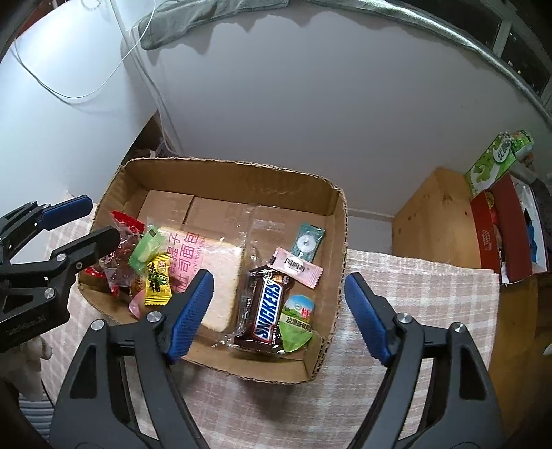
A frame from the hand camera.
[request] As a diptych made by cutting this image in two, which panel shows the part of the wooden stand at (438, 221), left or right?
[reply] right
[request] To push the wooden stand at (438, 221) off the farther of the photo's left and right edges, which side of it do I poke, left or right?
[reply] right
